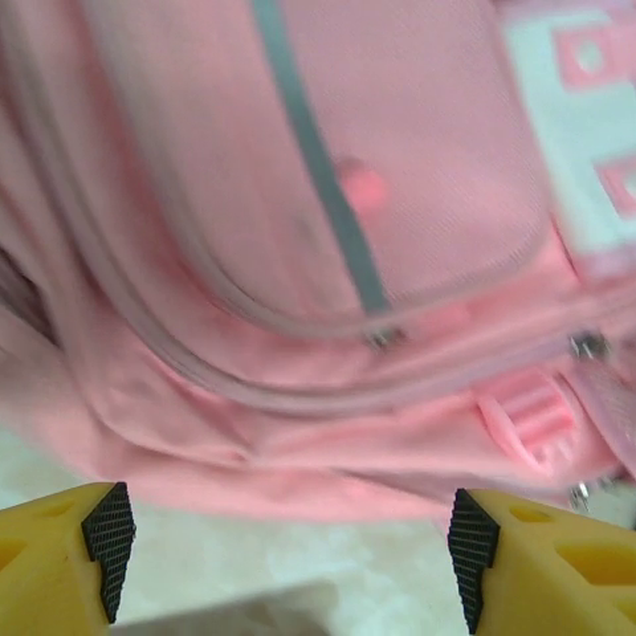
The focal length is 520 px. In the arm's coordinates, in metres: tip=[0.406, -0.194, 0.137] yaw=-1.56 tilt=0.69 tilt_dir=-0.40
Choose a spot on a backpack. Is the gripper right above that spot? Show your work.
Backpack: pixel (310, 239)
Spot straight below the gripper: (213, 466)
Offset right in the image ≈ 0.020 m
Offset up in the image ≈ 0.068 m
Image right, in the arm's axes = (cos(yaw), sin(yaw)) = (cos(-1.56), sin(-1.56)) = (0.011, -1.000)
Image up, in the arm's axes = (-sin(yaw), cos(yaw)) = (1.000, 0.011)
Move = offset right · image right + offset up · image up = 0.020 · (0.011, -1.000) + 0.068 · (1.000, 0.011) = (0.068, -0.019) m
Goal = tip + move = (0.406, -0.194) + (0.068, -0.019) = (0.474, -0.213) m
Distance to move = √(0.068² + (-0.019)²) = 0.071 m
Lined up (within 0.02 m)? 0.071 ≥ 0.02, so no
